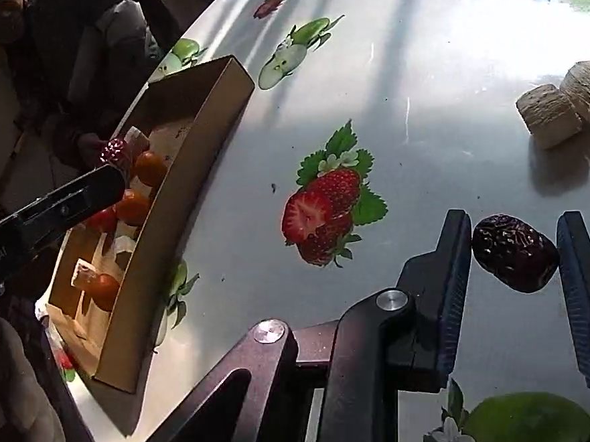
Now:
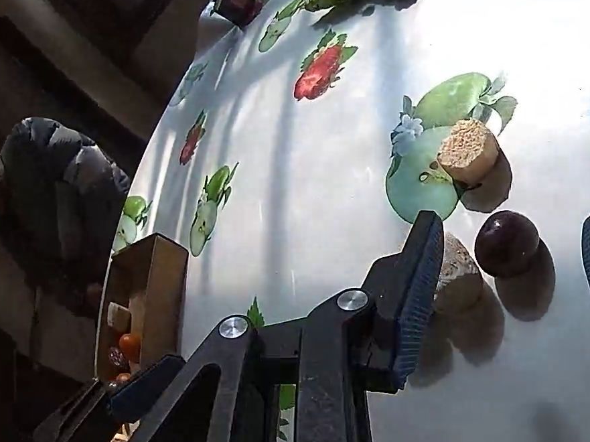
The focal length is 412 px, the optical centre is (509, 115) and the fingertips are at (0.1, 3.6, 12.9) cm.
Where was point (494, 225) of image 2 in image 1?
out of view
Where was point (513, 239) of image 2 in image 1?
out of view
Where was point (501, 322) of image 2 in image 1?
out of view
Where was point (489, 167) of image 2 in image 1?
out of view
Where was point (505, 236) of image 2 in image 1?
out of view
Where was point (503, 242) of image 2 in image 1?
out of view
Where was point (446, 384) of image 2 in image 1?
[580, 194]
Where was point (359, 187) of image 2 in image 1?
[498, 43]
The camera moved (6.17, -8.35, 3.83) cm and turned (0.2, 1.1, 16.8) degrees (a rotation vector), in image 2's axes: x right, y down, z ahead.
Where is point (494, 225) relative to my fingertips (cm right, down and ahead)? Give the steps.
Same point in image 1: out of view, so can't triangulate
Depth ≈ 15.0 cm
Right of the camera = (x - centre x) * depth / focal length = (494 - 509) * 15.0 / 412 = -0.5 cm
Down from the camera = (y - centre y) * depth / focal length = (225 - 115) * 15.0 / 412 = 4.0 cm
Offset = (right, down, depth) - fingertips = (-0.5, 4.0, 15.0) - (0.1, 3.6, 12.9) = (-0.6, 0.4, 2.1) cm
Would closing now pinch that exact spot? no
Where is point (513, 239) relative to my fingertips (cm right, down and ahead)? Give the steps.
Same point in image 1: out of view, so can't triangulate
Depth ≈ 14.6 cm
Right of the camera = (x - centre x) * depth / focal length = (513 - 509) * 14.6 / 412 = 0.1 cm
Down from the camera = (y - centre y) * depth / focal length = (239 - 115) * 14.6 / 412 = 4.4 cm
Offset = (right, down, depth) - fingertips = (0.1, 4.4, 14.6) - (0.1, 3.6, 12.9) = (0.0, 0.8, 1.7) cm
Would closing now pinch that exact spot? maybe
